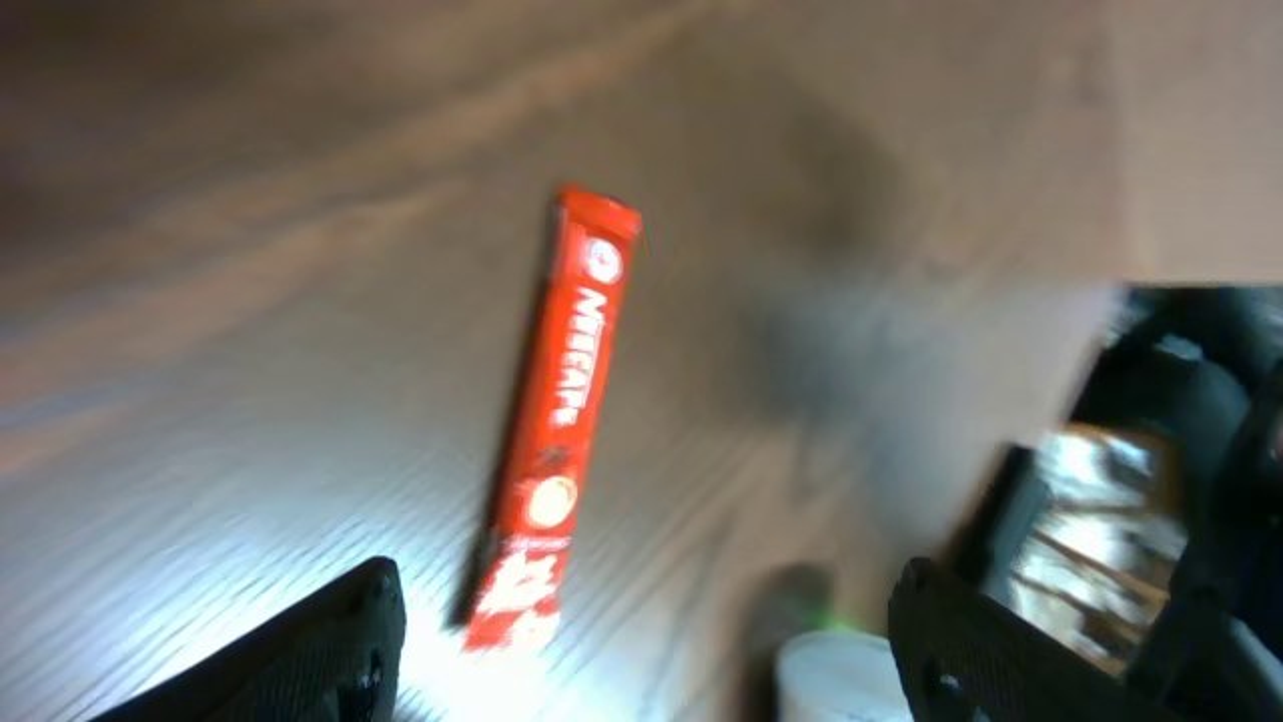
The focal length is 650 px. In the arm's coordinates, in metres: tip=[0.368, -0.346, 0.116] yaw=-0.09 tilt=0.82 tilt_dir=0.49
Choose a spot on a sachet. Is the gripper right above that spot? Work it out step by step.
Sachet: at (552, 420)
Where the gripper would land: (350, 461)
Gap right in the image ≈ 0.059 m
Gap up in the image ≈ 0.009 m
Image right, in the arm's axes = (cos(yaw), sin(yaw)) = (cos(-0.09), sin(-0.09)) = (0.996, -0.090)
Image up, in the arm's axes = (-sin(yaw), cos(yaw)) = (0.090, 0.996)
Move = gap right × image right + gap up × image up = 0.059 × (0.996, -0.090) + 0.009 × (0.090, 0.996) = (0.060, 0.004) m
New position = tip + move = (0.368, -0.346) + (0.060, 0.004) = (0.428, -0.342) m
Distance to move = √(0.060² + 0.004²) = 0.060 m
Lined up (within 0.02 m)? 0.060 ≥ 0.02, so no
